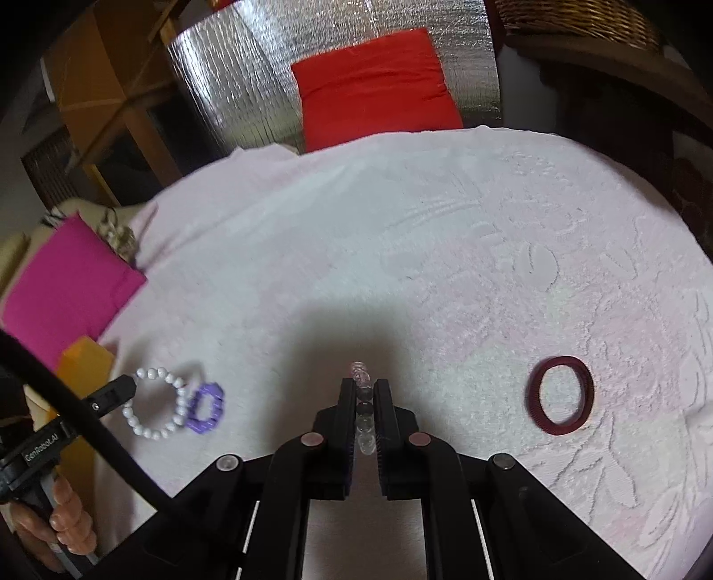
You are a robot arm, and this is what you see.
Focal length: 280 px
Query: Distance of point 145,298 from camera < 780 millimetres? (yes/no)
Result: yes
Query: Pick the nearer of point 373,103 and point 411,146.
Result: point 411,146
Query: checking depth order, point 422,345 or point 294,93 nearer the camera?
Result: point 422,345
Query: Estimate depth: point 226,96. I need it in millimeters.
Result: 627 millimetres
